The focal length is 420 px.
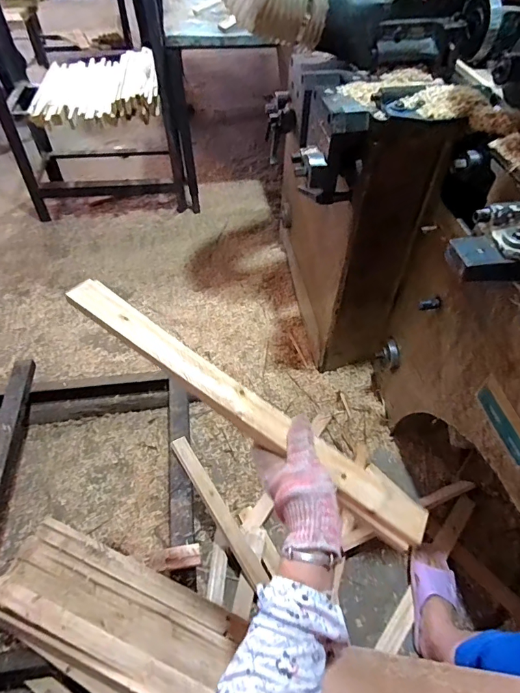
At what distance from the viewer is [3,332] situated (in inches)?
57.41

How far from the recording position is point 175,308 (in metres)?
1.551

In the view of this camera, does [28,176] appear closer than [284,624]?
No

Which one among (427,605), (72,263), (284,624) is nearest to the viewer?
(284,624)

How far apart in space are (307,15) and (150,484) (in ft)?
3.729

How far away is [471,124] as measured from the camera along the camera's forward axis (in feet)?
2.487

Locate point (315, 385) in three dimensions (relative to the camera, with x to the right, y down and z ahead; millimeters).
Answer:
(176, 125, 1325)

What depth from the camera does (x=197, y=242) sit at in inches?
70.90

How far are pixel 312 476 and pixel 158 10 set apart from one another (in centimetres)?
165.8

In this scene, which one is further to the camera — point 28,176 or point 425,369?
point 28,176

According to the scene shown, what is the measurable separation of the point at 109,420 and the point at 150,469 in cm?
20.8

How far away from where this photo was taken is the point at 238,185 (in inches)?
81.97

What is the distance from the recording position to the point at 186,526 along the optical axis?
925mm

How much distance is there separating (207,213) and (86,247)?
0.556 meters

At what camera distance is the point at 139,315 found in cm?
52.7

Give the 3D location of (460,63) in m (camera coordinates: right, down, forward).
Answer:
(0.432, -0.610, 0.927)

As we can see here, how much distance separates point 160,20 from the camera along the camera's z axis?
142.5 centimetres

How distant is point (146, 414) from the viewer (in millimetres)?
1247

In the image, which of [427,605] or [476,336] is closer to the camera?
[476,336]

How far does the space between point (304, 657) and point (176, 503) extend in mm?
647

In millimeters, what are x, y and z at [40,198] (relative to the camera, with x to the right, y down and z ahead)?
(-925, -622, 1753)

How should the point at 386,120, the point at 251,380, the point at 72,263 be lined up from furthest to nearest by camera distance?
the point at 72,263, the point at 251,380, the point at 386,120

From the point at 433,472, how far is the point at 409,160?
80.2 cm
